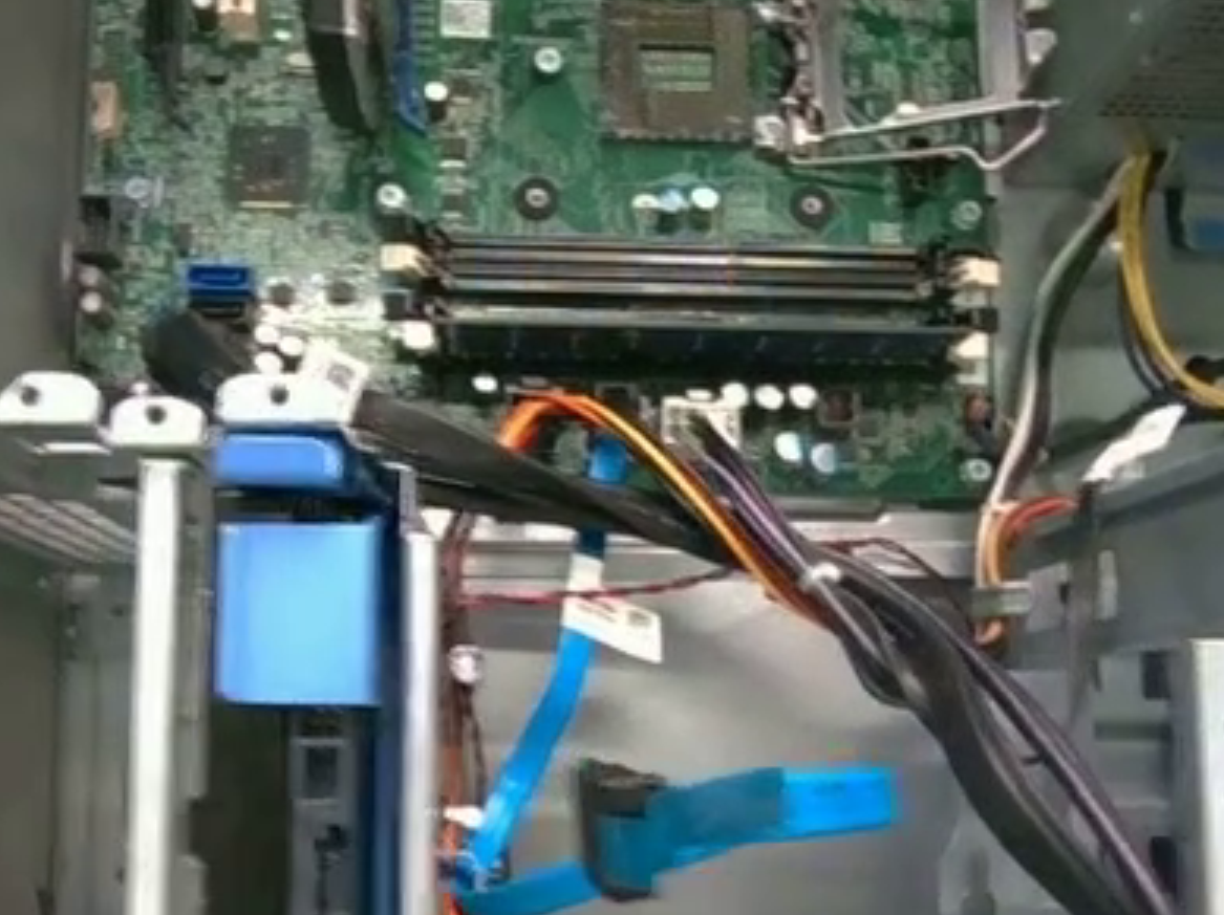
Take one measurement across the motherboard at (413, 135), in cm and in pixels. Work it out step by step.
Actual span ≈ 24.4 cm
Edges: (93, 113), (997, 176)
Span in pixels = √((997 − 93)² + (176 − 113)²) = 906 px
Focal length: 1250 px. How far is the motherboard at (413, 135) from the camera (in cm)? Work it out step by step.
Distance from the camera = focal length × actual span ÷ span in pixels = 1250 × 24.4 ÷ 906 = 33.7 cm
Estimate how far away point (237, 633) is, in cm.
18.0
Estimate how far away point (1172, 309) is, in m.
0.356
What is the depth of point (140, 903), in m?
0.178
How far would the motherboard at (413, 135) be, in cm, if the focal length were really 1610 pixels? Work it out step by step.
Distance from the camera = focal length × actual span ÷ span in pixels = 1610 × 24.4 ÷ 906 = 43.4 cm
